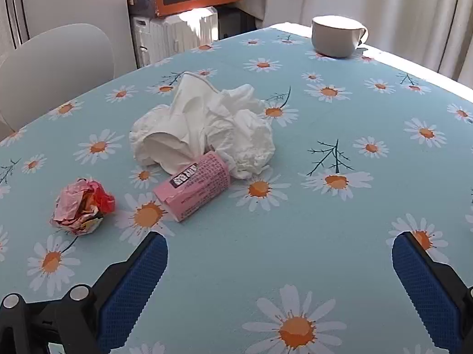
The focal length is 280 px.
<question>If the pink packet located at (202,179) is the reference, is the white mug farther from the camera or closer?</question>
<answer>Farther.</answer>
<question>In terms of the image's left and right, which way does the white mug go to reach the pink packet?</question>
<answer>Left.</answer>
<question>Do you think the pink packet is too wide for the gripper fingers if they open to 14 mm?</question>
<answer>Yes.</answer>
<question>Horizontally in the photo, is the path from the white tissue to the white mug to the right or to the left?</question>
<answer>Right.</answer>
<question>If the robot picked up the white tissue and set it down at the white mug, would the object move farther from the camera or closer to the camera?</question>
<answer>Farther.</answer>
<question>In the image, should the pink packet move up or down to reach the white mug?</question>
<answer>Up.</answer>
<question>Moving the white mug toward the white tissue: up or down, as seen in the picture?</question>
<answer>Down.</answer>
